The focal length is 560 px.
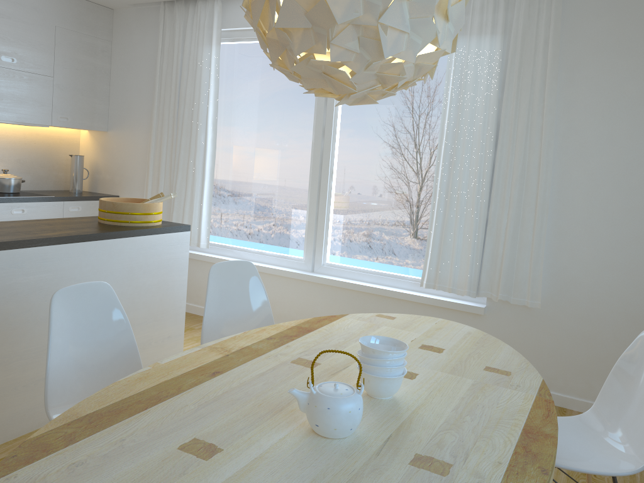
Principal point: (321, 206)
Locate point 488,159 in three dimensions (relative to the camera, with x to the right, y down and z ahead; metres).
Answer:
(1.07, -0.30, 3.57)

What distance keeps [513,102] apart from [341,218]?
1515mm

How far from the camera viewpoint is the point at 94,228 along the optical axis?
3.09 meters

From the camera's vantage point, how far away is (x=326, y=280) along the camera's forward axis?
13.8 feet

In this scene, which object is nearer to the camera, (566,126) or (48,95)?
(566,126)

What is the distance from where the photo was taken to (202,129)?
15.5 feet

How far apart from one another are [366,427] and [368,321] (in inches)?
40.1

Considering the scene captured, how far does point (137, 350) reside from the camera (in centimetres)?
220

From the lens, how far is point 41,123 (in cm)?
475

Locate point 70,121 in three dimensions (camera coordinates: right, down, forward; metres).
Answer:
(-2.25, -0.76, 4.99)

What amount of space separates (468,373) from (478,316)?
1.91 m

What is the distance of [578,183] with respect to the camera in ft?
11.2

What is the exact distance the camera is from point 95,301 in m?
2.10

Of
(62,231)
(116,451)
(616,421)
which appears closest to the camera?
(116,451)

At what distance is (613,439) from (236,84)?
375 centimetres

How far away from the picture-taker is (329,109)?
429 centimetres

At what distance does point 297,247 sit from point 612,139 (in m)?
2.37

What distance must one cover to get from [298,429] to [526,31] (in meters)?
2.96

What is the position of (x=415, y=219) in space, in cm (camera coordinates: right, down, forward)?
(67, 9, 402)

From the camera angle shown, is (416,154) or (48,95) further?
(48,95)

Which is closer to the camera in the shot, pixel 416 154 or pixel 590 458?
pixel 590 458

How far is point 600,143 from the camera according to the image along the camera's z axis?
132 inches

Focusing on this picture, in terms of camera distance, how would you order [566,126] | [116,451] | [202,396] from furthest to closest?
[566,126]
[202,396]
[116,451]
